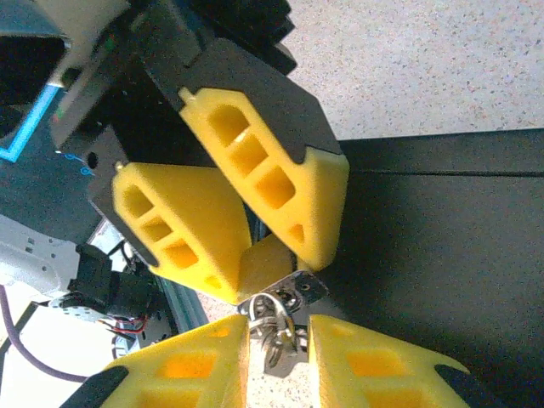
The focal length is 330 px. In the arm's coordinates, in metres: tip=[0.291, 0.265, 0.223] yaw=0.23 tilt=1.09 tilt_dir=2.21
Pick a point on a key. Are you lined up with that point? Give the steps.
Key: pixel (280, 348)
Spot straight below the gripper: (287, 332)
Offset right in the picture ≈ -0.004 m
Offset up in the picture ≈ -0.004 m
Picture right, in the arm's axes = (cos(yaw), sin(yaw)) = (cos(0.23), sin(0.23)) = (0.974, 0.228)
Picture up, in the arm's axes = (-sin(yaw), cos(yaw)) = (-0.228, 0.974)
Move = offset right · picture right + offset up · picture up = -0.004 · (0.974, 0.228) + (-0.004) · (-0.228, 0.974) = (-0.003, -0.005) m
New position = tip + move = (0.291, 0.265) + (-0.003, -0.005) = (0.288, 0.260) m
Length of the move = √((-0.003)² + (-0.005)²) = 0.006 m
Lined up (within 0.02 m)? 0.006 < 0.02, so yes
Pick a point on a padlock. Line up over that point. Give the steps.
Padlock: pixel (268, 259)
Spot straight below the gripper: (287, 332)
Offset right in the picture ≈ -0.010 m
Offset up in the picture ≈ 0.025 m
Picture right, in the arm's axes = (cos(yaw), sin(yaw)) = (cos(0.23), sin(0.23)) = (0.974, 0.228)
Picture up, in the arm's axes = (-sin(yaw), cos(yaw)) = (-0.228, 0.974)
Move = offset right · picture right + offset up · picture up = -0.010 · (0.974, 0.228) + 0.025 · (-0.228, 0.974) = (-0.015, 0.022) m
New position = tip + move = (0.291, 0.265) + (-0.015, 0.022) = (0.276, 0.287) m
Length of the move = √((-0.015)² + 0.022²) = 0.027 m
Lined up to begin with (within 0.02 m)? 0.027 ≥ 0.02, so no
